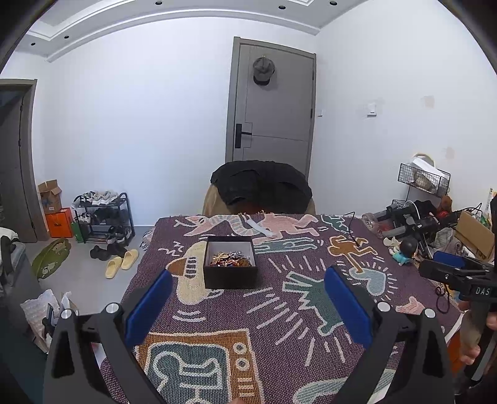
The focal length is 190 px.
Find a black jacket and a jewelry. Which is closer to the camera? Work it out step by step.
Black jacket: pixel (261, 183), depth ≈ 86.6 cm
Jewelry: pixel (230, 259), depth ≈ 40.4 cm
Compare the depths: 40.4 < 86.6
Answer: jewelry
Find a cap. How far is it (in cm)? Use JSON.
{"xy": [263, 70], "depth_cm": 137.4}
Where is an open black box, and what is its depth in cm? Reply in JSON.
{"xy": [229, 277], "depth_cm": 35.5}
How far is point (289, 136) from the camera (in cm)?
180.9
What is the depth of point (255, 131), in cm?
172.6
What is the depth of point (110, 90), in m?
1.22
